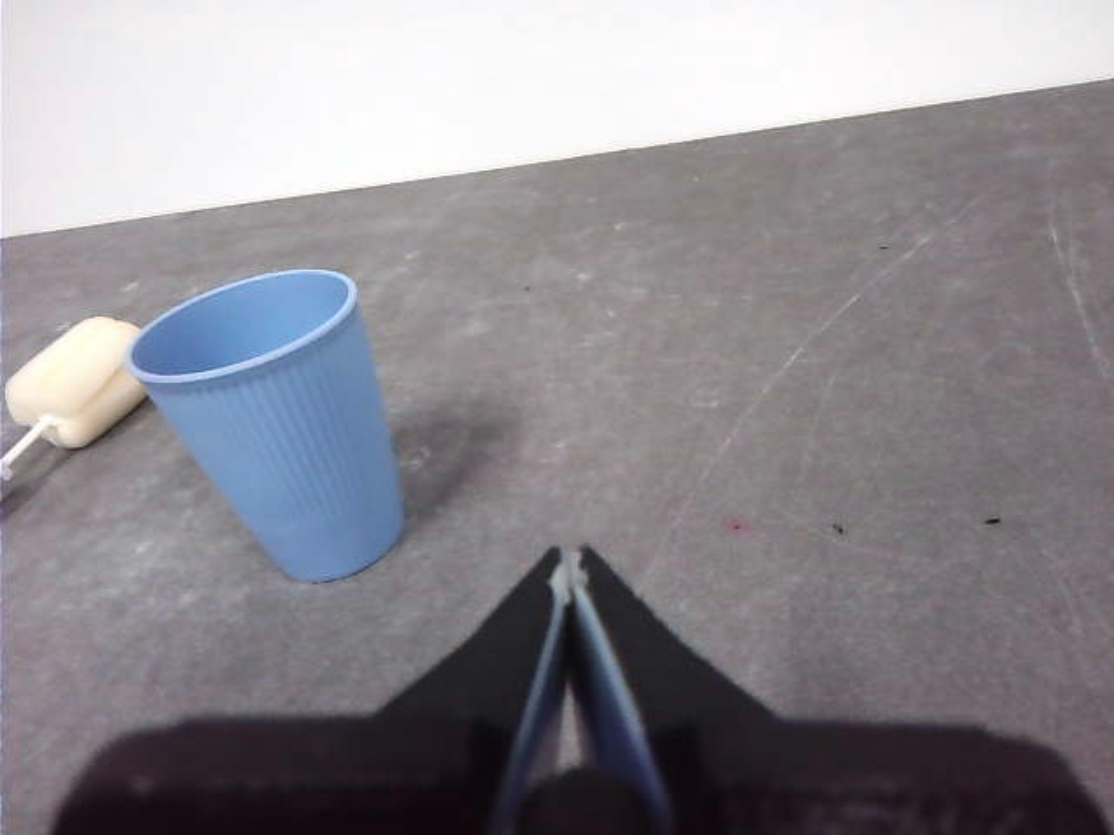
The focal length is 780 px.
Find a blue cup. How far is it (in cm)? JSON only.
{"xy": [256, 369], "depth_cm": 25.4}
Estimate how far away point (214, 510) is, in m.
0.38
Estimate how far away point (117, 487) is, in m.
0.41
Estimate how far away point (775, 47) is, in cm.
66.9
